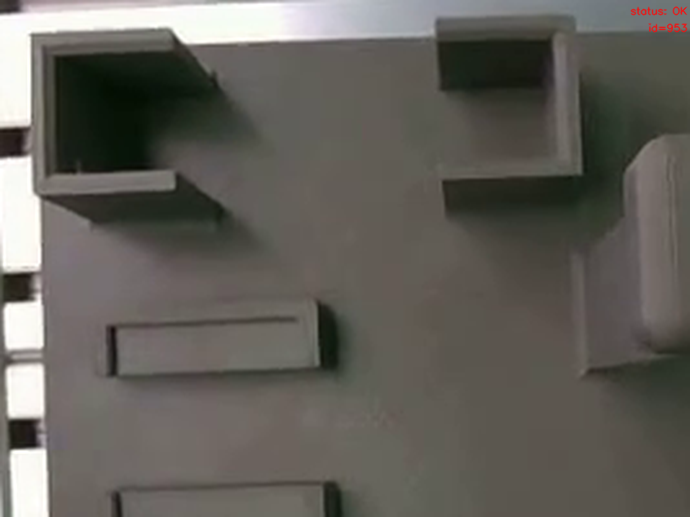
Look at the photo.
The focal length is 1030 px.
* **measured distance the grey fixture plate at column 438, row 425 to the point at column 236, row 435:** 53mm
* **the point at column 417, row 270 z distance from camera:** 274mm
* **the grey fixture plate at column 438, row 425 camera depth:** 268mm
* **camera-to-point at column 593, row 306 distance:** 250mm
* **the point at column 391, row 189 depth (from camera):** 277mm
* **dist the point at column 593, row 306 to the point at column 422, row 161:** 62mm
